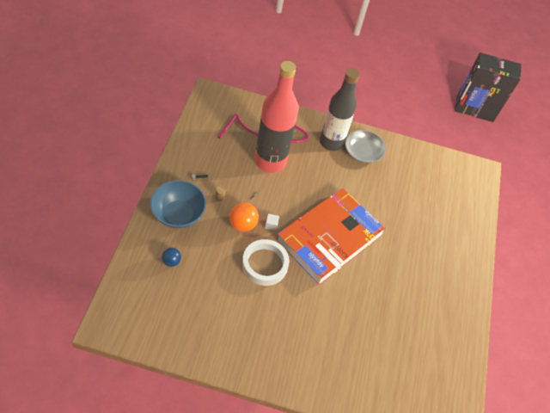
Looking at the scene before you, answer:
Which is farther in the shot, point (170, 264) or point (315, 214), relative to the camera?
point (315, 214)

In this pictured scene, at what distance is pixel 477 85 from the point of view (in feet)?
8.32

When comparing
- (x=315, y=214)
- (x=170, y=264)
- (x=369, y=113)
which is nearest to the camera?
(x=170, y=264)

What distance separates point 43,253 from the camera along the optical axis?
6.843 feet

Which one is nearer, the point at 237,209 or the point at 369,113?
the point at 237,209

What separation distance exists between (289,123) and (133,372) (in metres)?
1.03

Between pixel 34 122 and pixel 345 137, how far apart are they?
1432mm

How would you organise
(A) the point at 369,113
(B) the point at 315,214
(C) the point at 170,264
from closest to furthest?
(C) the point at 170,264 → (B) the point at 315,214 → (A) the point at 369,113

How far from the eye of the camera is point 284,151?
1.38 meters

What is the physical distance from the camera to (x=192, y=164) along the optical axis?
4.659 ft

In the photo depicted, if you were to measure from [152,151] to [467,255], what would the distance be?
54.39 inches

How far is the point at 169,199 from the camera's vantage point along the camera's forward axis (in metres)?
1.35

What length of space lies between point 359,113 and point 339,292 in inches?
57.47

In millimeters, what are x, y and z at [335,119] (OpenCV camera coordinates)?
(138, -198, 1401)

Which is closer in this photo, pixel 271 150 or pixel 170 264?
pixel 170 264

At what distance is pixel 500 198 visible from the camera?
2.46 meters

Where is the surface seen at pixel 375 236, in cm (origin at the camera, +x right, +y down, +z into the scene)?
(22.1, 6.5, 134.9)

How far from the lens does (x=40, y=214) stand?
7.102ft

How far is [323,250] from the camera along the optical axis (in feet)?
4.28

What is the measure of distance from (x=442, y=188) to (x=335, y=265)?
36.8cm

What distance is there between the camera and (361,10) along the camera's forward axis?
2763 mm

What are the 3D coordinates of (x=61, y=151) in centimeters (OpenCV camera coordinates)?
(-80.4, -20.9, 232.2)

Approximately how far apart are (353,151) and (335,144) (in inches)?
2.05
